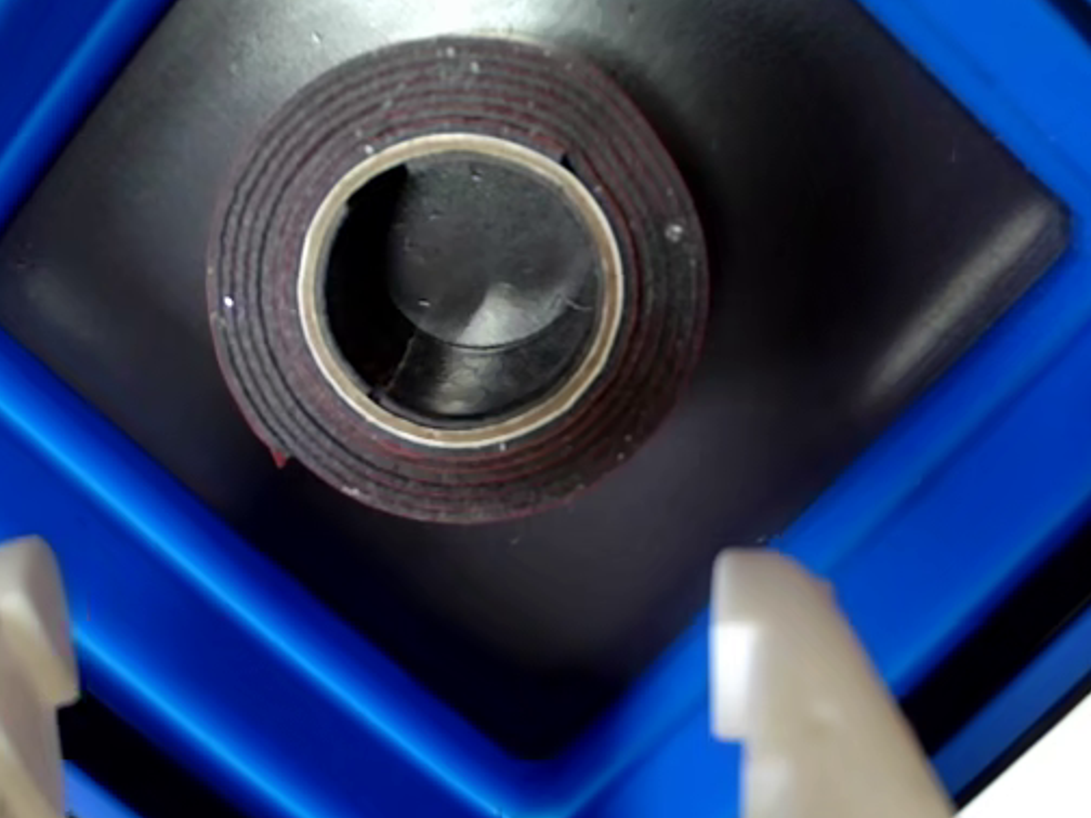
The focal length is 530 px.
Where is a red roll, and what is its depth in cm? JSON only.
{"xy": [663, 342], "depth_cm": 13.1}
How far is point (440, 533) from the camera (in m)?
0.164
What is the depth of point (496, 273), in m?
0.146
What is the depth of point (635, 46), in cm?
13.8
